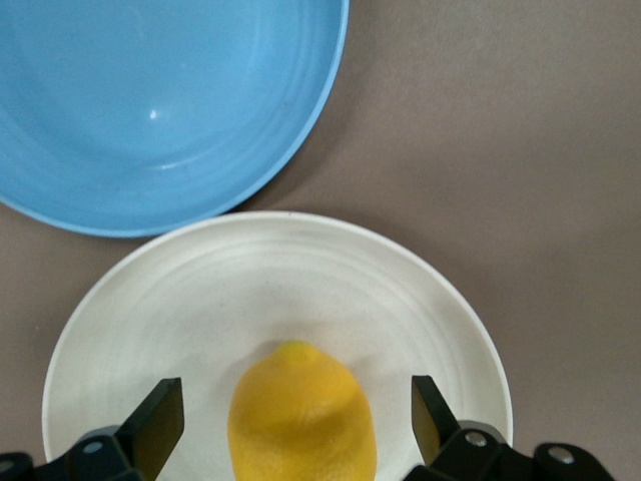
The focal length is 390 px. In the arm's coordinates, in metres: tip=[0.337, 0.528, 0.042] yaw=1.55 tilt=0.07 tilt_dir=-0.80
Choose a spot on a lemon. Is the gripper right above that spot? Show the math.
Lemon: at (300, 416)
Spot straight below the gripper: (298, 378)
Error right in the picture ~ 0.001 m
Error up in the picture ~ -0.011 m
Picture right, in the arm's axes = (cos(yaw), sin(yaw)) = (cos(1.55), sin(1.55)) = (0.021, 1.000)
Picture up, in the arm's axes = (-sin(yaw), cos(yaw)) = (-1.000, 0.021)
Move = error right * picture right + error up * picture up = 0.001 * (0.021, 1.000) + (-0.011) * (-1.000, 0.021) = (0.011, 0.001) m
Target = tip + move = (0.337, 0.528) + (0.011, 0.001) = (0.348, 0.529) m
Length of the move = sqrt(0.011**2 + 0.001**2) = 0.011 m
Lined up (within 0.02 m)? 0.011 < 0.02, so yes
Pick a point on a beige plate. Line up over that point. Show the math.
Beige plate: at (270, 270)
Spot straight below the gripper: (298, 378)
Error right in the picture ~ -0.016 m
Error up in the picture ~ 0.041 m
Picture right, in the arm's axes = (cos(yaw), sin(yaw)) = (cos(1.55), sin(1.55)) = (0.021, 1.000)
Picture up, in the arm's axes = (-sin(yaw), cos(yaw)) = (-1.000, 0.021)
Move = error right * picture right + error up * picture up = -0.016 * (0.021, 1.000) + 0.041 * (-1.000, 0.021) = (-0.041, -0.015) m
Target = tip + move = (0.337, 0.528) + (-0.041, -0.015) = (0.296, 0.513) m
Length of the move = sqrt((-0.041)**2 + (-0.015)**2) = 0.044 m
Lined up before the move (within 0.02 m)? 0.044 >= 0.02, so no
